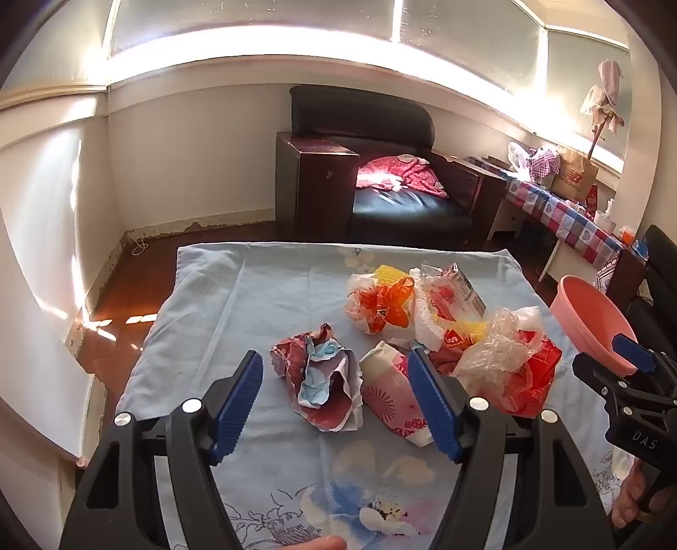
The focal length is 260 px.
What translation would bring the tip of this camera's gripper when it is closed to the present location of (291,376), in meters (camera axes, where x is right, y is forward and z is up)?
(-0.034, 0.057, -0.032)

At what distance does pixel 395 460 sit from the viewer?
15.9 centimetres

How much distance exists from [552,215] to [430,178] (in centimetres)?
81.6

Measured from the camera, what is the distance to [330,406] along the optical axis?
0.556 feet

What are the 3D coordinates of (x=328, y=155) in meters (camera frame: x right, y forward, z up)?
(-0.022, 0.672, 0.373)

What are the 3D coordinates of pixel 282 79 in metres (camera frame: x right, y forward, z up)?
(-0.264, 0.958, 1.016)

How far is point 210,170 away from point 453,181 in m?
1.228

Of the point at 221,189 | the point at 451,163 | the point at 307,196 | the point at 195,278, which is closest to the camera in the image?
the point at 195,278

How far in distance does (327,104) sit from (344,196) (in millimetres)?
642

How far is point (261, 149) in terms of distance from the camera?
1201 mm

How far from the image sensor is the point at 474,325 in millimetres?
183

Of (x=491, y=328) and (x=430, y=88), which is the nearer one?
(x=491, y=328)

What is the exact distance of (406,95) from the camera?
1164 millimetres

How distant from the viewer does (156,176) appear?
1076mm

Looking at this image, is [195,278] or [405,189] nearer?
[195,278]

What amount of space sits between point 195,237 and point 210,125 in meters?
0.624

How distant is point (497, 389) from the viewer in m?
0.144

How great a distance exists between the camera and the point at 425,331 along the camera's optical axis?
8.05 inches

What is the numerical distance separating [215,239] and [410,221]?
1013 mm

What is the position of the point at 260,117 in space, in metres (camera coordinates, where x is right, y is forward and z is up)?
(-0.390, 1.079, 0.863)

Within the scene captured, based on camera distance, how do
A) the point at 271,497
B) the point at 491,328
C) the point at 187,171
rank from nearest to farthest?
the point at 271,497
the point at 491,328
the point at 187,171

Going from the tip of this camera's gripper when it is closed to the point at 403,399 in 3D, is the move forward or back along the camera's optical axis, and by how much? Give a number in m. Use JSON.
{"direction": "forward", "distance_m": 0.038}

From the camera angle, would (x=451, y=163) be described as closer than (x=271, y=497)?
No

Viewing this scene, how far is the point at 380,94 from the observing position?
3.625 ft

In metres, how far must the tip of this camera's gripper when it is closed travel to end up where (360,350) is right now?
0.116

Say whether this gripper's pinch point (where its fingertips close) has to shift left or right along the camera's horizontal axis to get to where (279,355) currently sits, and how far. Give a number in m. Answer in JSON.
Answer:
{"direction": "left", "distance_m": 0.044}

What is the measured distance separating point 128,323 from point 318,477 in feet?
3.365
